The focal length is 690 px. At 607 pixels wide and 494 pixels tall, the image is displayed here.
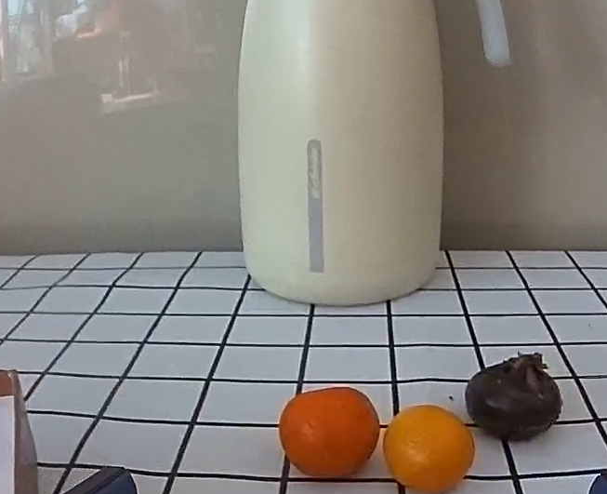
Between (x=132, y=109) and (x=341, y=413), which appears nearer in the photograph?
(x=341, y=413)

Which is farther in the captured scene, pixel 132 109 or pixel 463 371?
pixel 132 109

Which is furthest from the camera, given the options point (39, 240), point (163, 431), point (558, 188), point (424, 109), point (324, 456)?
point (39, 240)

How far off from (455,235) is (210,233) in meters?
0.202

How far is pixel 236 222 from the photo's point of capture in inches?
22.58

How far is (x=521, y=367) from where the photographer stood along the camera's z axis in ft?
0.964

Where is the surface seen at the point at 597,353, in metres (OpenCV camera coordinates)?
(0.164, 0.058, 0.363)

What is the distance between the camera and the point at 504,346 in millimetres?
378

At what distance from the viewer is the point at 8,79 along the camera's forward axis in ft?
1.832

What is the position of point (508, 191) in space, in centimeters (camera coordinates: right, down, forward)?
(16.4, -4.6, 54.3)

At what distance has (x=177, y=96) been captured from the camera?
550 millimetres

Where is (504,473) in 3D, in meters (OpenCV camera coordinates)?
(0.083, 0.094, 0.270)

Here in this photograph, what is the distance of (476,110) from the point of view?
528 mm

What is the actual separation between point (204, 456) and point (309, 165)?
0.185 metres

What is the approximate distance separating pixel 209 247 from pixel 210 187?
0.051 meters

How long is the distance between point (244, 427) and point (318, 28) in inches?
8.92

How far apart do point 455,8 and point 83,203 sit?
0.346m

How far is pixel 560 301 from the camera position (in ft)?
1.413

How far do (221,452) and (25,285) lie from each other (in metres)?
0.273

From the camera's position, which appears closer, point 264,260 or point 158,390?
point 158,390

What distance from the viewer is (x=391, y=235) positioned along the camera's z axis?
0.428 metres

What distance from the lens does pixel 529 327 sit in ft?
1.316

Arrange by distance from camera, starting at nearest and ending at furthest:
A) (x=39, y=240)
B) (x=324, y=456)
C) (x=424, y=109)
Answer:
(x=324, y=456) < (x=424, y=109) < (x=39, y=240)
